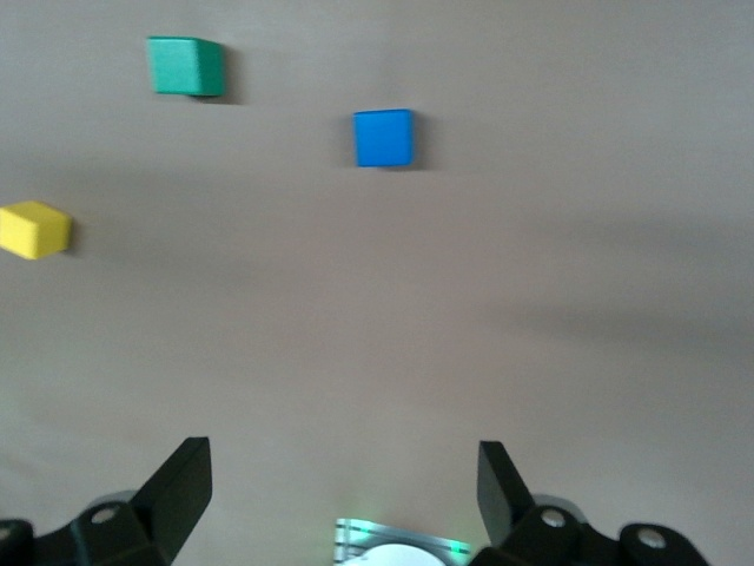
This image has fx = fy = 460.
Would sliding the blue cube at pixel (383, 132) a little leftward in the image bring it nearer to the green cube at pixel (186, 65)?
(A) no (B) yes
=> B
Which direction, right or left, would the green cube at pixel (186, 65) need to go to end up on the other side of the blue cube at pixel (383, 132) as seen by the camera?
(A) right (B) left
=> A
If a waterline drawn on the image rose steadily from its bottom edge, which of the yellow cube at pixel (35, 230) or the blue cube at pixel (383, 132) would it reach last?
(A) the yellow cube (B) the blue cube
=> B
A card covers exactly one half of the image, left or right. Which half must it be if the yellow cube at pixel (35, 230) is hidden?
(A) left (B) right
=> A
